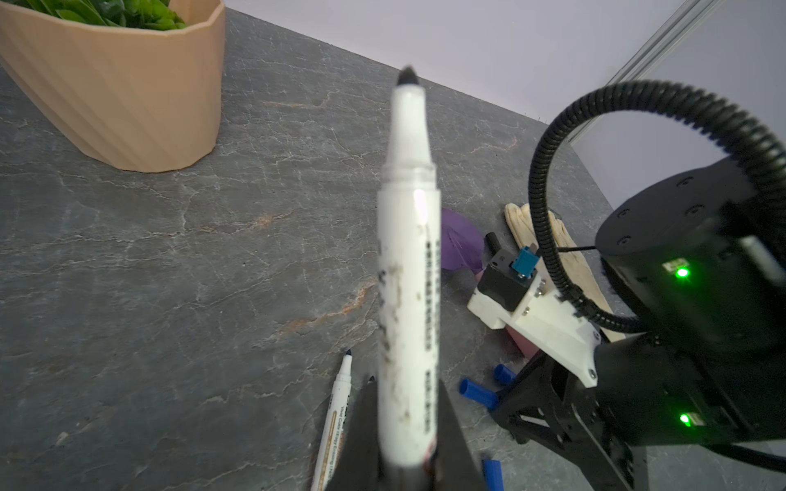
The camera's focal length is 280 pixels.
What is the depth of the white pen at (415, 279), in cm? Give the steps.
Actual size ≈ 1.3 cm
Edges: (378, 279), (439, 279)
Size in the image = 439 - 378 = 61 px
Depth = focal length * actual size / size in the image = 280 * 1.3 / 61 = 6.0 cm
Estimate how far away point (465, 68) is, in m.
0.569
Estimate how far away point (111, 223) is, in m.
0.212
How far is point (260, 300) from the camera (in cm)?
22.7
